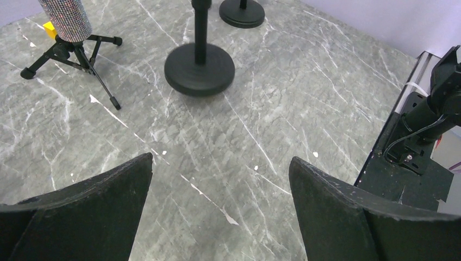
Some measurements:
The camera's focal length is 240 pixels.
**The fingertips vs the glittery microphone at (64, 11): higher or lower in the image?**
lower

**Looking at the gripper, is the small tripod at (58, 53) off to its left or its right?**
left

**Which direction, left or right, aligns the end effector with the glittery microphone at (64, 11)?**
left

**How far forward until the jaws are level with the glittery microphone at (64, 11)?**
181 mm

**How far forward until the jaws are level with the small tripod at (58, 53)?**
229 mm

